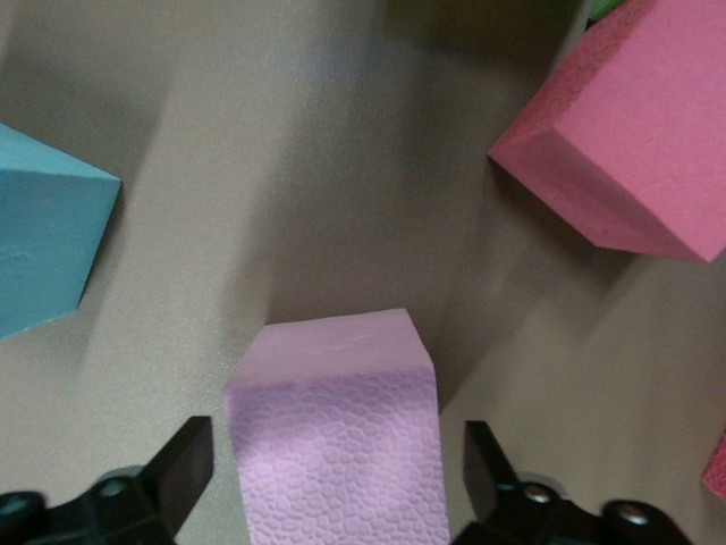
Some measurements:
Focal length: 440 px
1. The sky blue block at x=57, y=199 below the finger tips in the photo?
no
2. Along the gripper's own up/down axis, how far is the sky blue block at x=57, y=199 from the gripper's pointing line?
up 8.9 cm
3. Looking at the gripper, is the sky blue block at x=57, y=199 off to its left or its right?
left
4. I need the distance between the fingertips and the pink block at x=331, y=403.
5.1 cm
